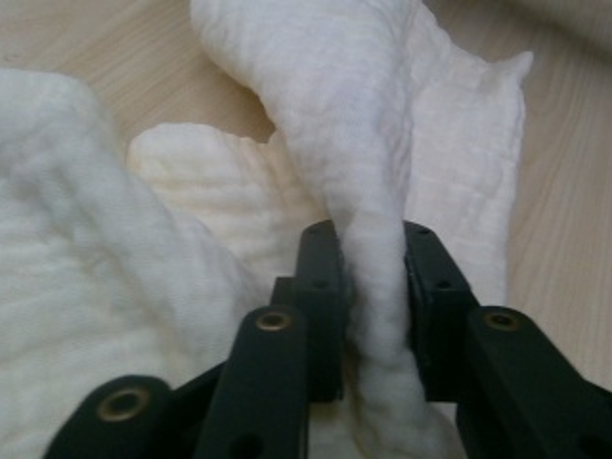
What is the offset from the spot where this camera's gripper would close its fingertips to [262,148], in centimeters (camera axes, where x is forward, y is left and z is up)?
(0.2, 2.7, 2.9)

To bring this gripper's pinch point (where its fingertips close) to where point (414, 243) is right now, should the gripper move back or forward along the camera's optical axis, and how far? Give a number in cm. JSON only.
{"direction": "back", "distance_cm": 2.6}

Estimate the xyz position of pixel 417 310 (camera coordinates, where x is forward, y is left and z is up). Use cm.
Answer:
(7.5, -2.0, -1.5)

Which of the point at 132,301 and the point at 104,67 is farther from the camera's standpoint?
the point at 104,67

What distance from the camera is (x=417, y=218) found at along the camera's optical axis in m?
0.111

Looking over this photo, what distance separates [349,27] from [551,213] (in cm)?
10.1

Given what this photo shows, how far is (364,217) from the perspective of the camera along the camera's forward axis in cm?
9.0

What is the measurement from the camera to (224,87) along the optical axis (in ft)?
0.470

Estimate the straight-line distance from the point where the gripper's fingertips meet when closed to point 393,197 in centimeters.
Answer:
2.3

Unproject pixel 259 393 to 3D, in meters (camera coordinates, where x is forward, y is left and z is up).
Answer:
(0.055, 0.006, -0.022)

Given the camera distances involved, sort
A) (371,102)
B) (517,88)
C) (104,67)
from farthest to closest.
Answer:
(517,88), (104,67), (371,102)

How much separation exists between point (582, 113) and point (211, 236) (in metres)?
0.191

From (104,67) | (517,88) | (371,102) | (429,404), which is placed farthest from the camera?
(517,88)

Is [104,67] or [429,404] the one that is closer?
[429,404]

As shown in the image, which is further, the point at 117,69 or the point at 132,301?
the point at 117,69

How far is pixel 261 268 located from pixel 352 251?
0.073 feet

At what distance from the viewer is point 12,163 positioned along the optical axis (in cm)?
9.2

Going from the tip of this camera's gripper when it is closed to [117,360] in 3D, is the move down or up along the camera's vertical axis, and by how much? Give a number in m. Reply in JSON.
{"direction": "down", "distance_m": 0.019}

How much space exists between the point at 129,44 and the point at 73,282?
9.6cm

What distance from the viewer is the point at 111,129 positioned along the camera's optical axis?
0.337 ft

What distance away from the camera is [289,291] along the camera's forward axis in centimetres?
8.1

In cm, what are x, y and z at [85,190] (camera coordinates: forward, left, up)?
(9.0, 4.7, 0.8)

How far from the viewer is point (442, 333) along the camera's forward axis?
2.75 inches

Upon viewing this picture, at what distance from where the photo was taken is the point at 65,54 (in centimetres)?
13.5

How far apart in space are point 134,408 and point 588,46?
290 millimetres

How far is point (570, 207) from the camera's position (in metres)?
0.153

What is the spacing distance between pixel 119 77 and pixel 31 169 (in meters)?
0.056
